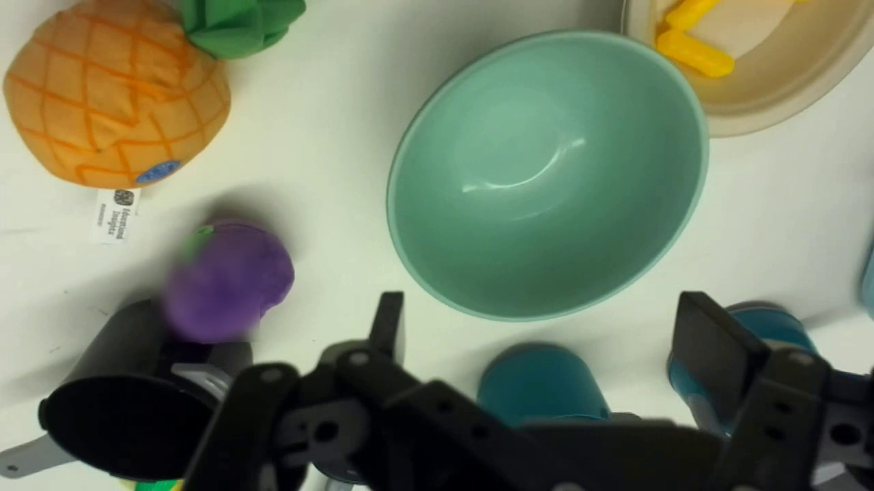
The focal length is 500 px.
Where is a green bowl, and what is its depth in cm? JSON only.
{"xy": [550, 166], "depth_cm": 33.6}
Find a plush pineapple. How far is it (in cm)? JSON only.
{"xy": [117, 91], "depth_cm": 21.6}
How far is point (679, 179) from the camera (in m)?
0.28
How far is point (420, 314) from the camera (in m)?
0.42
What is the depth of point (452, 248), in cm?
31.7
